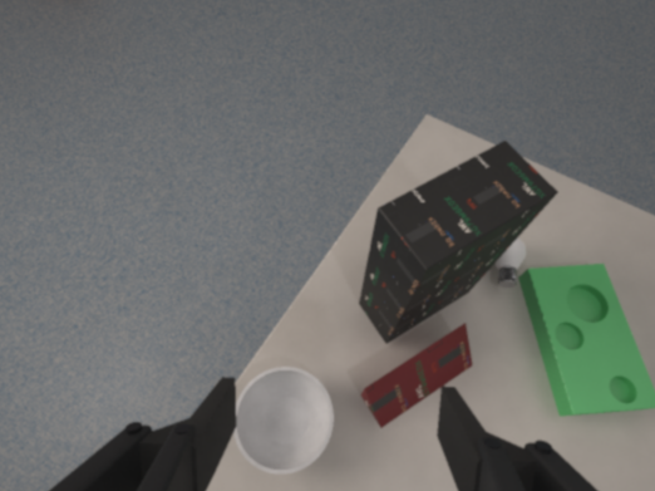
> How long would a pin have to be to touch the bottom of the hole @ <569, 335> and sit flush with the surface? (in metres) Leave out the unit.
0.006
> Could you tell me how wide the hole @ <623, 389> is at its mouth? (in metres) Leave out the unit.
0.023
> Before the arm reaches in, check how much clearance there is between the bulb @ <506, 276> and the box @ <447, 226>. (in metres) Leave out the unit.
0.026
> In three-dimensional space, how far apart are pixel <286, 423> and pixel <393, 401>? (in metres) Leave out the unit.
0.097
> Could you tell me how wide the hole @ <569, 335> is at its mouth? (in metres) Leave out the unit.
0.026
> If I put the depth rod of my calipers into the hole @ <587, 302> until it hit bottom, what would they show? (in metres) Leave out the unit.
0.010
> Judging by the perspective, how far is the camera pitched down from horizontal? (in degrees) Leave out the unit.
62
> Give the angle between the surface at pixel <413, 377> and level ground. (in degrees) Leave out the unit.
54
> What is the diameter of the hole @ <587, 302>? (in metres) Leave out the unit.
0.039
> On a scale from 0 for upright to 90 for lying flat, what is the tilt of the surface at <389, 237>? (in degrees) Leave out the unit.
0
